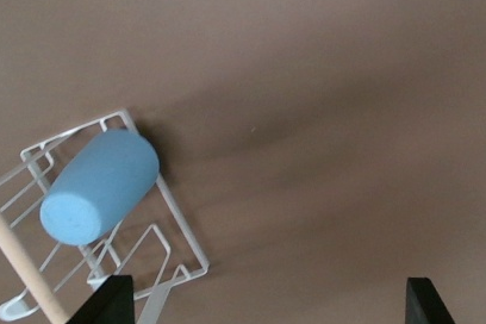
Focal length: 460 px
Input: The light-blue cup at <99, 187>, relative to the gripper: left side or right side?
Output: left
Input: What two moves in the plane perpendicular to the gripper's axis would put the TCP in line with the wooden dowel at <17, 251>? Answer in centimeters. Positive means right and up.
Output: (-22.5, -7.3)
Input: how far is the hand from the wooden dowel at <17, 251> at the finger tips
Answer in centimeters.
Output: 31.4
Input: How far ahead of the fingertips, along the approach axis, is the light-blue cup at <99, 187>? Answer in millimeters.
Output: 229
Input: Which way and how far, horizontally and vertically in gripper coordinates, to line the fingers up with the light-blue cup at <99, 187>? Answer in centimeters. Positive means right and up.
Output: (-16.4, -2.4)
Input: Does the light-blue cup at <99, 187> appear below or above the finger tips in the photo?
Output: above
